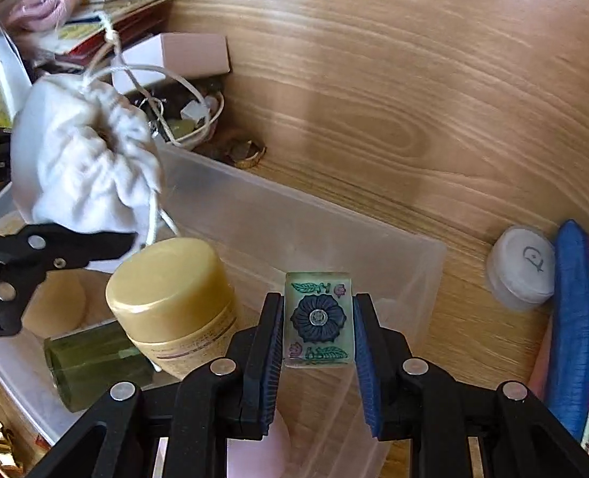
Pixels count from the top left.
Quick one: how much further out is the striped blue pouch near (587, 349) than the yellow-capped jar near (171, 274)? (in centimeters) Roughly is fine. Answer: 3
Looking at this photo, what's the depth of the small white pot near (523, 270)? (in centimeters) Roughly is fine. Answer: 20
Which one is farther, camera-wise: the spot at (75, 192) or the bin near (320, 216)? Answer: bin near (320, 216)
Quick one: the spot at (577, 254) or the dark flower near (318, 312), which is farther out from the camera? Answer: spot at (577, 254)
